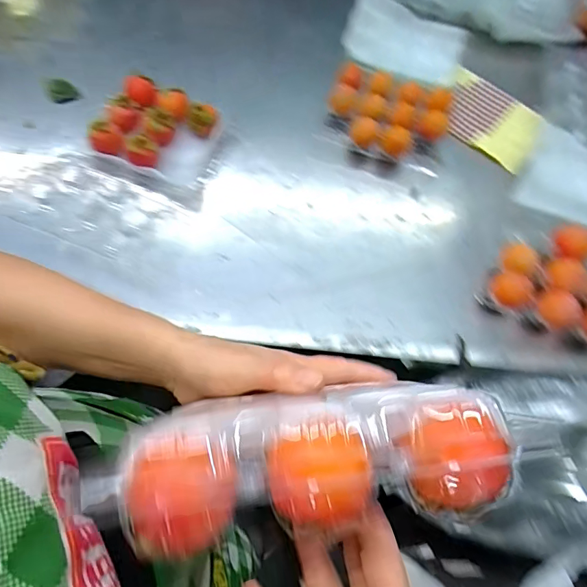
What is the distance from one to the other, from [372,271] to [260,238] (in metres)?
0.161

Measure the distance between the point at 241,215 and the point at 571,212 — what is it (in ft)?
1.610

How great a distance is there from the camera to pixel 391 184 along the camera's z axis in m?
0.621

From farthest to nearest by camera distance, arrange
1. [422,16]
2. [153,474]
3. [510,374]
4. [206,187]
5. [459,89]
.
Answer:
[422,16] > [459,89] > [206,187] > [510,374] > [153,474]

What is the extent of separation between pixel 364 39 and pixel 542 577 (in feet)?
2.522

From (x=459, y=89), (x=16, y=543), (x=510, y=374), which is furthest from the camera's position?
(x=459, y=89)

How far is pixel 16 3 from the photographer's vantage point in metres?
0.769

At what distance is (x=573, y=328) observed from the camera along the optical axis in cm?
53.6

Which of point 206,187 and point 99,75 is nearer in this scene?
point 206,187

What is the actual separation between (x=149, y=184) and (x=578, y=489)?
67.8cm

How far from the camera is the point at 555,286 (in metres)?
0.533

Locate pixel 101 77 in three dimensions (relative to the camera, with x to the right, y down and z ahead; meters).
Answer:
(-0.313, -0.352, 0.679)

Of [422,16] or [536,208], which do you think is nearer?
[536,208]

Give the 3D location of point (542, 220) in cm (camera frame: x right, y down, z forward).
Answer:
(37.3, -11.0, 62.4)

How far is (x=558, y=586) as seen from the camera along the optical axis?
0.992 feet

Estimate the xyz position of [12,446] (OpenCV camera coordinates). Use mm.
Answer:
(-144, 78, 213)

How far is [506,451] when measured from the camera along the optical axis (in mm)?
162

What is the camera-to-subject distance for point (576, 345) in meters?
0.542

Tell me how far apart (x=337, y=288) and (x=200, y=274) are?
18.4 cm

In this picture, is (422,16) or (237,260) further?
(422,16)

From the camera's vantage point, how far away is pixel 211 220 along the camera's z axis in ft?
1.945

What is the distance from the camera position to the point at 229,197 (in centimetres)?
61.0

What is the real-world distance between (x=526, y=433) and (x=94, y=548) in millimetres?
494
